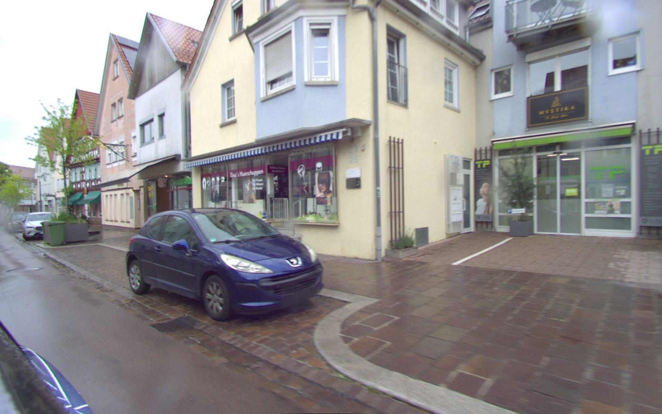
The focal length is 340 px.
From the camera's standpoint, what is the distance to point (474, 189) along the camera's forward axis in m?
12.4

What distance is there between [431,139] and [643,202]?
585 cm

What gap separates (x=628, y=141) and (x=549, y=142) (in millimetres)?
1879

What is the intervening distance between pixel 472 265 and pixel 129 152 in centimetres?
2226

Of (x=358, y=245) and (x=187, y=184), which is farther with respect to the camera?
(x=187, y=184)

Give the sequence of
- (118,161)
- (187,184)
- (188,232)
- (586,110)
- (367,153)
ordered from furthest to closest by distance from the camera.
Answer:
(118,161), (187,184), (586,110), (367,153), (188,232)

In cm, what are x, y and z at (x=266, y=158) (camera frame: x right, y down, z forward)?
(-198, -153, 1142)

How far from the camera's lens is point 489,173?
39.4 feet

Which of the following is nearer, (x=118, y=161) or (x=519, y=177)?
(x=519, y=177)

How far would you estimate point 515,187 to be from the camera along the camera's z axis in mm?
10666

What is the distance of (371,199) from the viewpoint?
819 centimetres

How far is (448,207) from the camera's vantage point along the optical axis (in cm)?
1084

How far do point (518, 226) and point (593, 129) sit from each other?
335 cm

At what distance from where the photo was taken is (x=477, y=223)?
12471 millimetres

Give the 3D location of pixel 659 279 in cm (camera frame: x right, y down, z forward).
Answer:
(533, 114, 549)

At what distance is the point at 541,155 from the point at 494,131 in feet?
5.48

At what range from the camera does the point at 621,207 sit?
386 inches

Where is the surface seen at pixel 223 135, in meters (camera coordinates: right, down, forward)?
(-3.80, -2.55, 12.82)

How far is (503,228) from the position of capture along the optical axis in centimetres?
1198

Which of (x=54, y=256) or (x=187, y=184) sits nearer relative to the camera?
(x=54, y=256)

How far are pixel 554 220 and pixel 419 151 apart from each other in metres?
5.25

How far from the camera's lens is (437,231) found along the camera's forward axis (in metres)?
10.4

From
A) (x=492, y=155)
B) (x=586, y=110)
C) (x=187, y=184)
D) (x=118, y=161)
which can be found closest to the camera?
(x=586, y=110)
